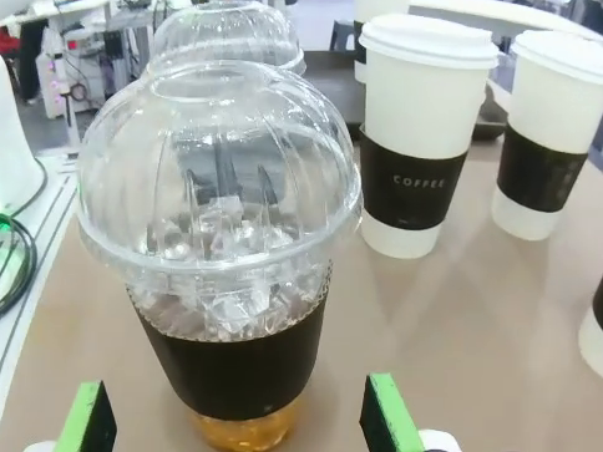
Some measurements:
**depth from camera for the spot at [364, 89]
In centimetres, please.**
Roughly 62.5 cm.

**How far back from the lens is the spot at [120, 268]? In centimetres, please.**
Roughly 11.1 cm.

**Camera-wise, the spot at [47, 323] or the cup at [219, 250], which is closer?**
The cup at [219, 250].

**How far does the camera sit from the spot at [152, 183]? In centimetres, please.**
Roughly 10.8 cm.

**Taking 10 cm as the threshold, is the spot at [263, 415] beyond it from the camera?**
Yes.

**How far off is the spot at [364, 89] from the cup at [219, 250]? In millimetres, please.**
Roughly 568 mm.

